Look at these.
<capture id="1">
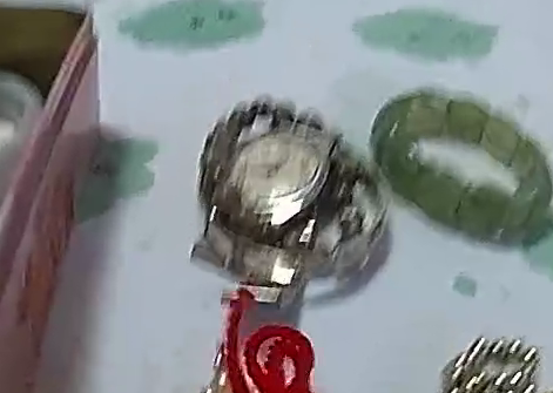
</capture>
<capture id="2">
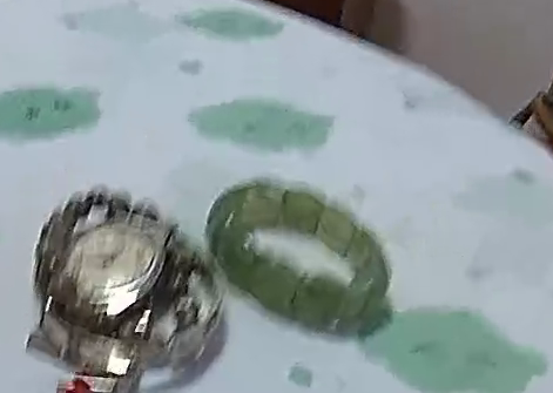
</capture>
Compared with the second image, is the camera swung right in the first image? No.
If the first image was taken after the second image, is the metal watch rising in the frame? Yes.
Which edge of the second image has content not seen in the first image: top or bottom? Top.
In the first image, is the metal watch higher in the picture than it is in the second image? Yes.
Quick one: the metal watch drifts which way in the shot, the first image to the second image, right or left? Left.
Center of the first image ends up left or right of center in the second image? Left.
